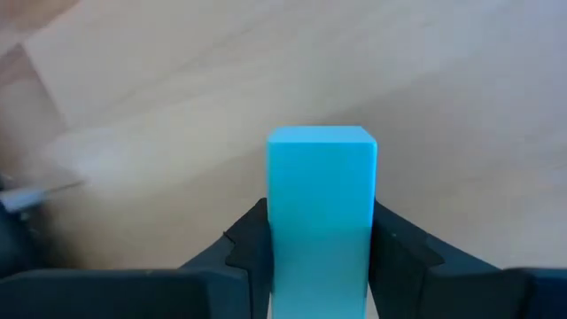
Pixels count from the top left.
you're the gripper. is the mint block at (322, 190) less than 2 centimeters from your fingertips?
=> No.
